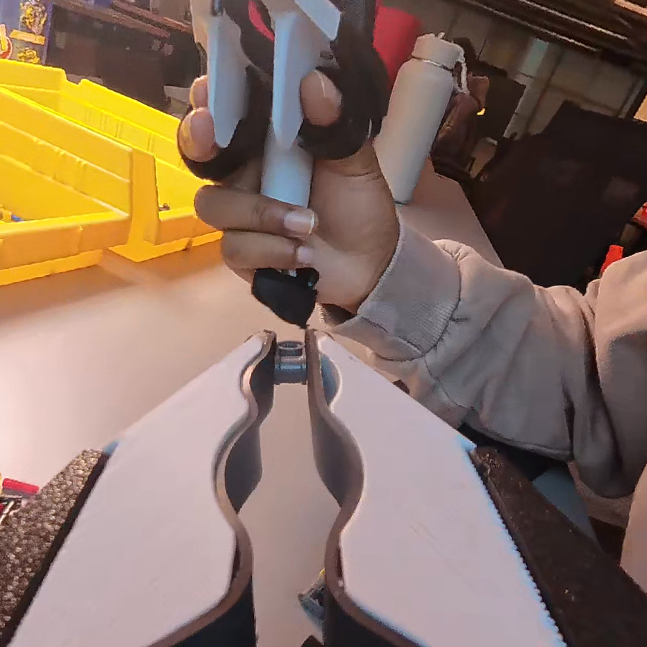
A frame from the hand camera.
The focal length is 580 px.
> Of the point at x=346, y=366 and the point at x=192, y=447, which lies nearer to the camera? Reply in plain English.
Of the point at x=346, y=366 and the point at x=192, y=447, the lower depth value goes to the point at x=192, y=447.
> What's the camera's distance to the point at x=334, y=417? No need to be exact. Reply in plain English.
The depth of the point at x=334, y=417 is 10 cm.
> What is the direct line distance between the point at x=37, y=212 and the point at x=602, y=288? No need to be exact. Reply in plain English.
A straight line from the point at x=37, y=212 to the point at x=602, y=288 would be 48 cm long.
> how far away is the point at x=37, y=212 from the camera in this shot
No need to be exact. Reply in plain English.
The point at x=37, y=212 appears at a camera distance of 53 cm.
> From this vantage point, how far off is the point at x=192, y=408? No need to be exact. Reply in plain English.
The camera sees the point at x=192, y=408 at a depth of 10 cm.
